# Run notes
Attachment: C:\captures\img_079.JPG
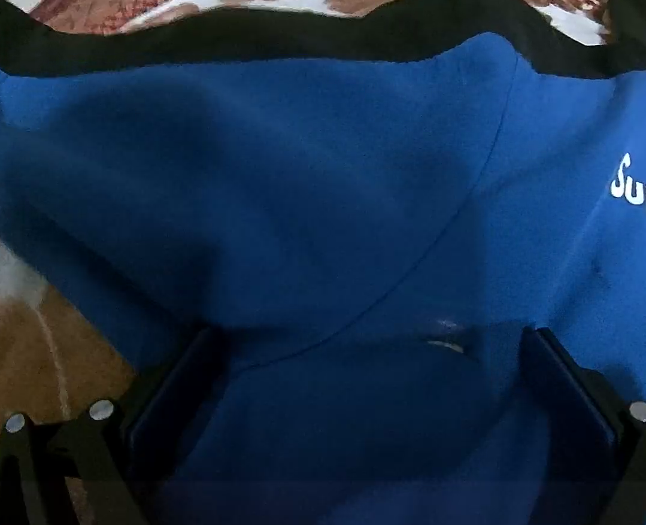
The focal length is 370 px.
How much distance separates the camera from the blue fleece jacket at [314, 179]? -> 0.117 meters.
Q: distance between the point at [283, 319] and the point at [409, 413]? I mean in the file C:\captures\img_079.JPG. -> 0.046 meters.
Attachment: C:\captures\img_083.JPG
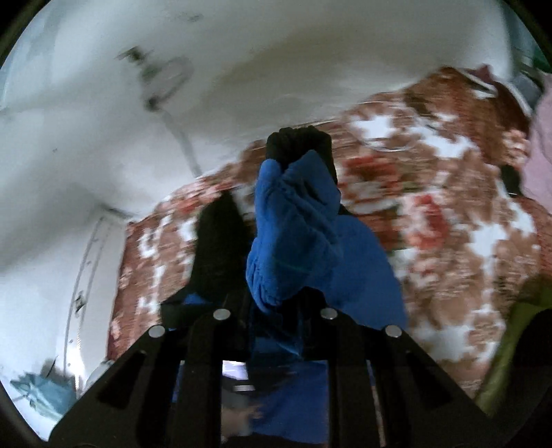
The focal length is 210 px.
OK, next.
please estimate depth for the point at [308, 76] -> 0.488 meters.
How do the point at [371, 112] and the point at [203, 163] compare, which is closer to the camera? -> The point at [371, 112].
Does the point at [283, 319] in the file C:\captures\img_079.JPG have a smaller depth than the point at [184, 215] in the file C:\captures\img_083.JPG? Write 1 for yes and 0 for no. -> 1
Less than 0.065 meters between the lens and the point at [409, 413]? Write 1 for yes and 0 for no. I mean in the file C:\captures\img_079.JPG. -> 0
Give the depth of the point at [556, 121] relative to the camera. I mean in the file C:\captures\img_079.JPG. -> 0.123 meters.
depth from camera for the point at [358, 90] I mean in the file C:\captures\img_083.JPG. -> 0.504 meters.
